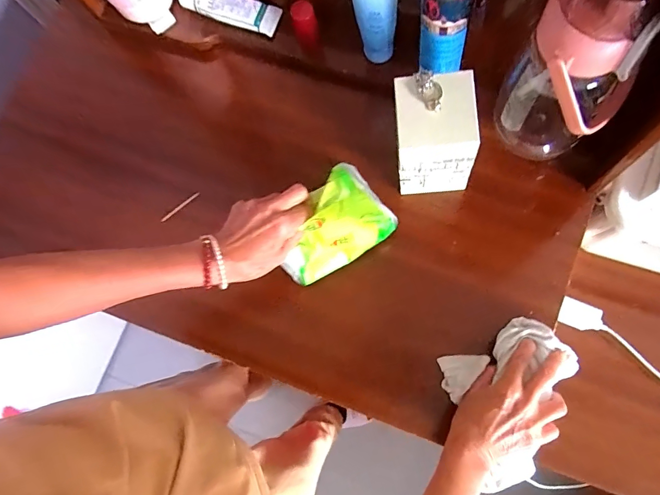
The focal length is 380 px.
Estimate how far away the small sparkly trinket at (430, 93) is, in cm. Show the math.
Edge pixels: (425, 71), (434, 111)
Actual size ≈ 4.1 cm
Size in the image = √((434 - 425)² + (111 - 71)²) = 41 px
Depth = focal length · actual size / size in the image = 380 · 4.1 / 41 = 38.0 cm
